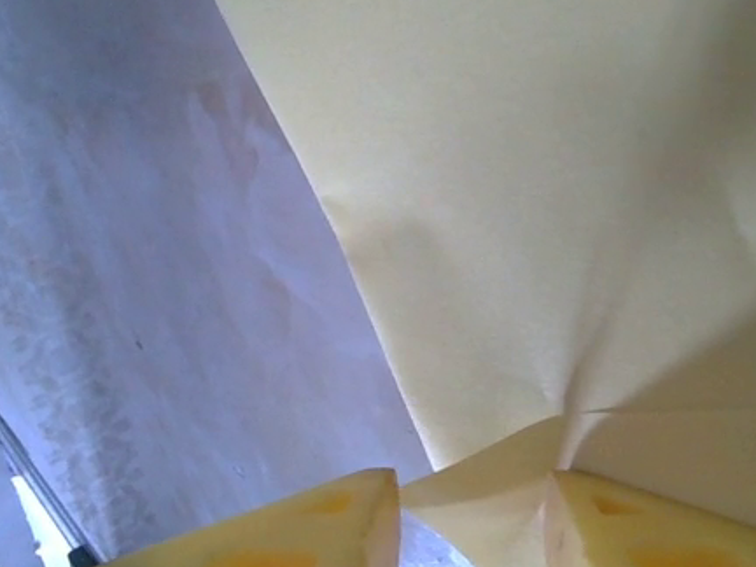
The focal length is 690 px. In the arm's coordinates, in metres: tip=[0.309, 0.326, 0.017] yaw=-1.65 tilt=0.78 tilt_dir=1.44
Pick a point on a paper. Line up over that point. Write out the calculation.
Paper: pixel (653, 104)
Where the gripper would land: (509, 481)
Offset right in the picture: about 0.016 m
Offset up in the picture: about 0.055 m
Picture right, in the arm's axes = (cos(yaw), sin(yaw)) = (cos(-1.65), sin(-1.65)) = (-0.079, -0.997)
Picture up, in the arm's axes = (-sin(yaw), cos(yaw)) = (0.997, -0.079)
Move = offset right * picture right + offset up * picture up = 0.016 * (-0.079, -0.997) + 0.055 * (0.997, -0.079) = (0.054, -0.020) m
Goal = tip + move = (0.309, 0.326) + (0.054, -0.020) = (0.363, 0.306) m
Length of the move = sqrt(0.054^2 + (-0.020)^2) = 0.058 m
Lined up before moving (within 0.02 m)? 0.058 >= 0.02, so no
